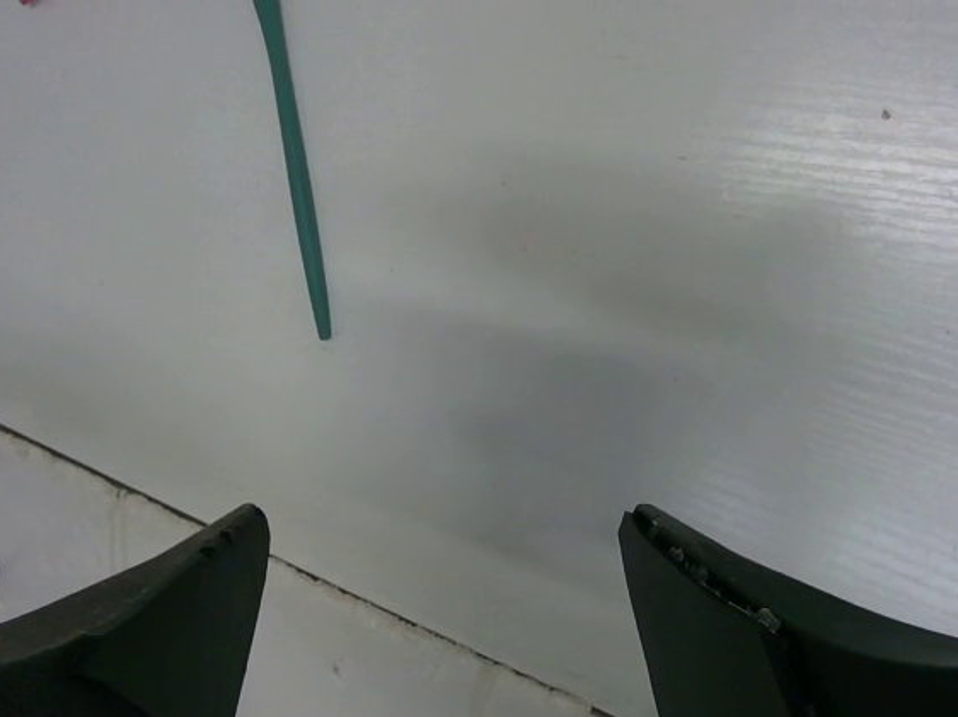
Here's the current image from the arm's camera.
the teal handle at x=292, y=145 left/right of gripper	Left.
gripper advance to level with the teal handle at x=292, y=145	181 mm.
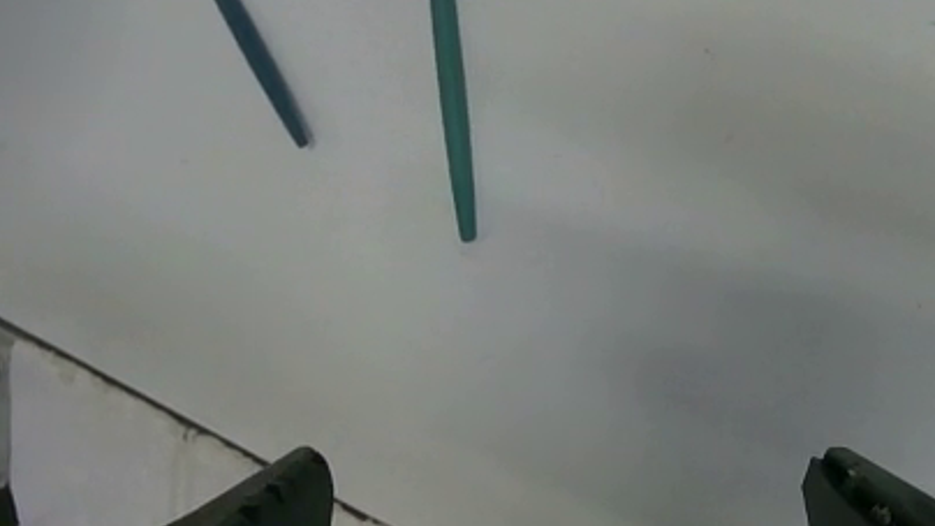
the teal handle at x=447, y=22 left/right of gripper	Left.
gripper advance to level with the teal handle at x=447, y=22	188 mm.
